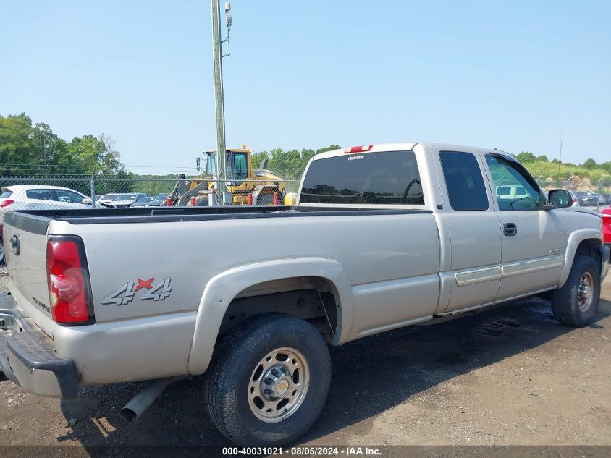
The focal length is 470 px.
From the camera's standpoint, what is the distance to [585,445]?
10.1ft

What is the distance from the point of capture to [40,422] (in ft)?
11.2

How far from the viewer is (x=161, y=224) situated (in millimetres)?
2568

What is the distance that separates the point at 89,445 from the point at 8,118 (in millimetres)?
49426

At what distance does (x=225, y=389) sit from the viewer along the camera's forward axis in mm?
2769

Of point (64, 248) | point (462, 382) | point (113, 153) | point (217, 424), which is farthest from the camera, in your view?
point (113, 153)

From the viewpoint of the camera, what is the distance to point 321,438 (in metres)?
3.18

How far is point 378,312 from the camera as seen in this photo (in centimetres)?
351

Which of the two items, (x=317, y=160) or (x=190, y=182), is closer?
(x=317, y=160)

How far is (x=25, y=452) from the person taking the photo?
302 cm

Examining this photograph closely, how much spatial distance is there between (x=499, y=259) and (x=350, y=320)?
1.85 metres

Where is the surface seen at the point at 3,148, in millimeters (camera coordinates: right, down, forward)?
(-24046, -6392, 37576)

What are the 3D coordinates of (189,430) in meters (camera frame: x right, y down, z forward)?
(-0.81, 1.41, 3.30)

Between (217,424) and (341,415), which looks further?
(341,415)

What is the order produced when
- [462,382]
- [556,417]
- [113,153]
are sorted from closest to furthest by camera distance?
1. [556,417]
2. [462,382]
3. [113,153]

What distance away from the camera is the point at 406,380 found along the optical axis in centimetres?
410

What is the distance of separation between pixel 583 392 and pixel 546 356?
83cm

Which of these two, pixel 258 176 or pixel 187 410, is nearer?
pixel 187 410

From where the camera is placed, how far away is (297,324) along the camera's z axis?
308 cm

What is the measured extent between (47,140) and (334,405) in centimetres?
4699

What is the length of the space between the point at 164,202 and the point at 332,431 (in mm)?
14071

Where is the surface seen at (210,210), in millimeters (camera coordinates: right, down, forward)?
(-940, -186, 4663)

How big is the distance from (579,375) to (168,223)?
3.82 m
